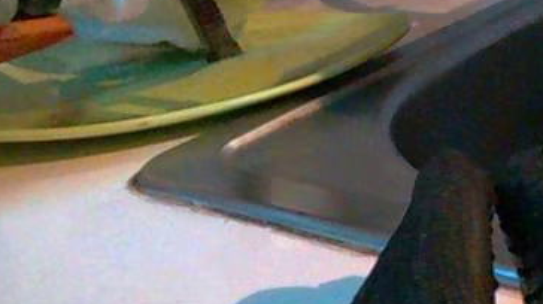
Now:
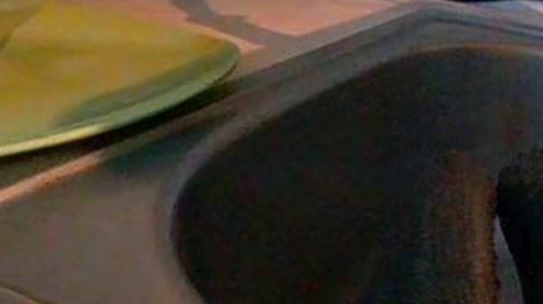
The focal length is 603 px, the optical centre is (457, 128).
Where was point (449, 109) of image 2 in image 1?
out of view
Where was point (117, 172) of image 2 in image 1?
[336, 113]
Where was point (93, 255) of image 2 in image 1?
[341, 162]
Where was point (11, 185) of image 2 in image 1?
[259, 126]
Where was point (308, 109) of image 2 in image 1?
[472, 64]
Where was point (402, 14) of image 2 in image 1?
out of view
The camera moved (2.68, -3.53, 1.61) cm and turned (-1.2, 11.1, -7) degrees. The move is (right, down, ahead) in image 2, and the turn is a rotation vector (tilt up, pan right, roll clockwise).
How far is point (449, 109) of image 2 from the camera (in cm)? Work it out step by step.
Match in image 1: out of view, so can't triangulate
Depth by eye ~ 44.0 cm
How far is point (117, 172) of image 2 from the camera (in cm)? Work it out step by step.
Match in image 1: (336, 113)
Lens distortion: small
With the camera's turn undone = (336, 113) rotated by (1.2, -11.1, 7) degrees = (212, 76)
Parallax in y = 76 - 172 = -96 px
Pixels from centre = 76 - 128 = -52 px
Depth = (focal length * move down - pixels from centre * move ahead) / parallax = (603 * (-3.53) - (-52) * 1.61) / (-96) = (-2128.59 - (-83.72)) / (-96) = -2044.87 / (-96) = 21.3 cm
